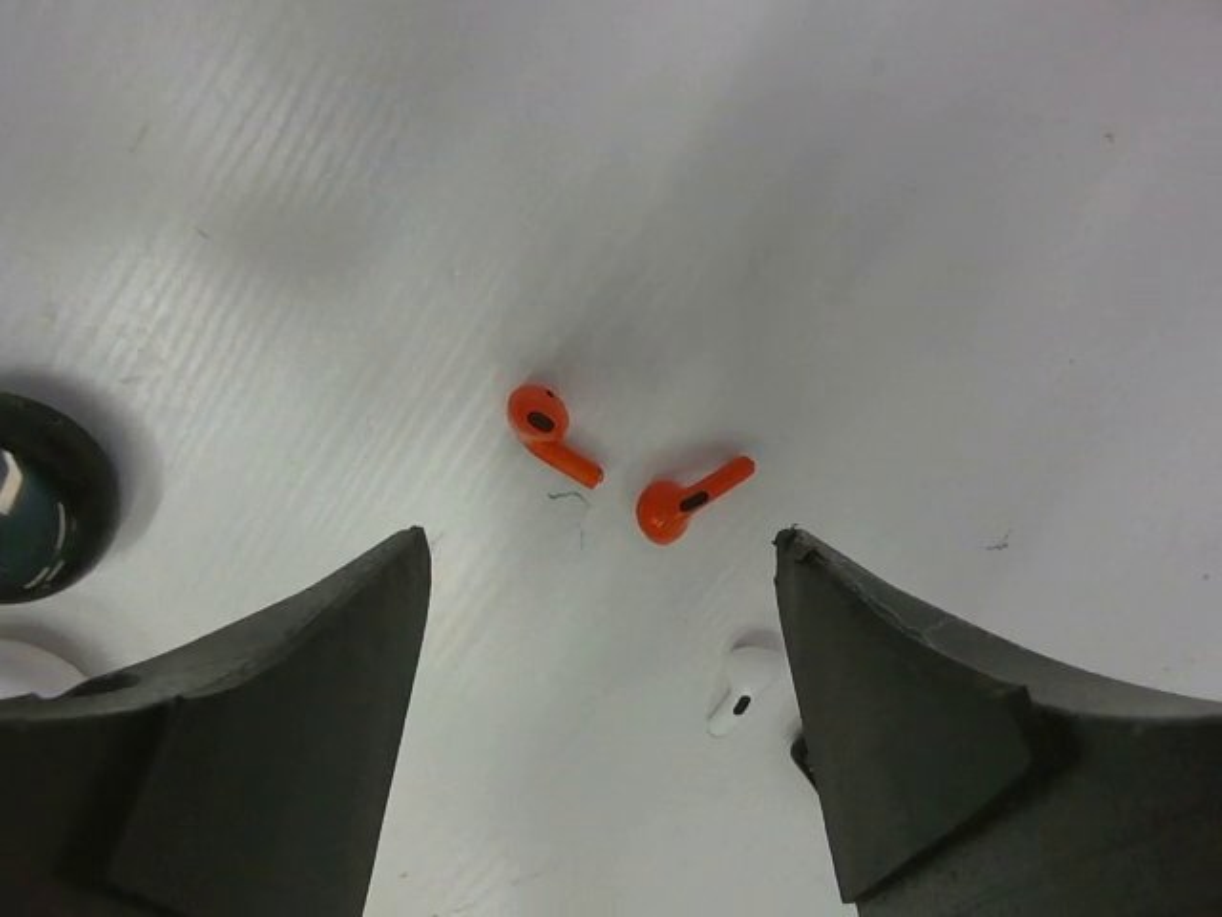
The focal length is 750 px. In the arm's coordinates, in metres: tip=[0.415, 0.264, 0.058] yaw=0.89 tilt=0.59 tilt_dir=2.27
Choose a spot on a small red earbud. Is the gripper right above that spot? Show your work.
Small red earbud: at (537, 411)
Where the gripper would land: (583, 481)
Error right in the picture ≈ -0.011 m
Error up in the picture ≈ 0.020 m
Picture right, in the arm's axes = (cos(yaw), sin(yaw)) = (cos(0.89), sin(0.89)) = (0.629, 0.777)
Picture up, in the arm's axes = (-sin(yaw), cos(yaw)) = (-0.777, 0.629)
Move = error right × picture right + error up × picture up = -0.011 × (0.629, 0.777) + 0.020 × (-0.777, 0.629) = (-0.022, 0.004) m
New position = tip + move = (0.415, 0.264) + (-0.022, 0.004) = (0.393, 0.268) m
Distance to move = √((-0.022)² + 0.004²) = 0.022 m
Lined up (within 0.02 m)? 0.022 ≥ 0.02, so no
